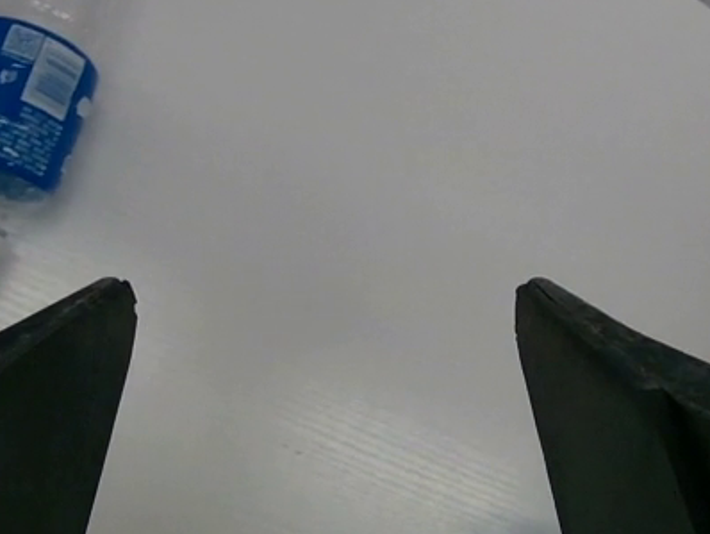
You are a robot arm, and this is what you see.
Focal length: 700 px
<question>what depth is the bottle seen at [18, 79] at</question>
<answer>approximately 300mm</answer>
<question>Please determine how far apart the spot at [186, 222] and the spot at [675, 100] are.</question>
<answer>approximately 387mm</answer>
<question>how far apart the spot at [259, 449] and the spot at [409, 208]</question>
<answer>approximately 165mm</answer>
